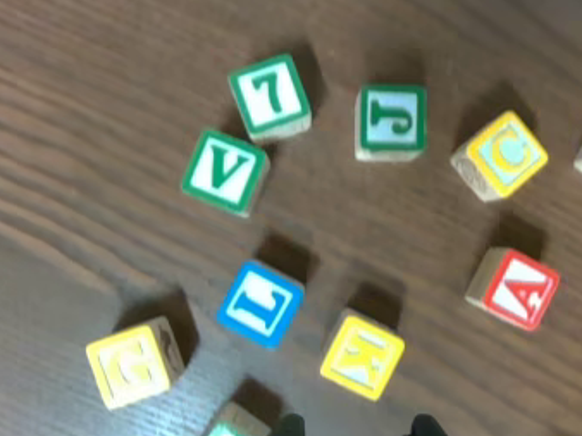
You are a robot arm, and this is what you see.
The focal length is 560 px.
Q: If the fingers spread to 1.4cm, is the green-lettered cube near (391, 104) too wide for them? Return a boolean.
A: true
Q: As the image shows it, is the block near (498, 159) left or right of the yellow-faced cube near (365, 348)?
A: right
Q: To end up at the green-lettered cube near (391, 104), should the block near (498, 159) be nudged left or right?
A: left
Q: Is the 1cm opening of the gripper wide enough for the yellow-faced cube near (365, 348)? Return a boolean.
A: false
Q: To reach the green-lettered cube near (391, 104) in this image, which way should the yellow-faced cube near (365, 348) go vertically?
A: up
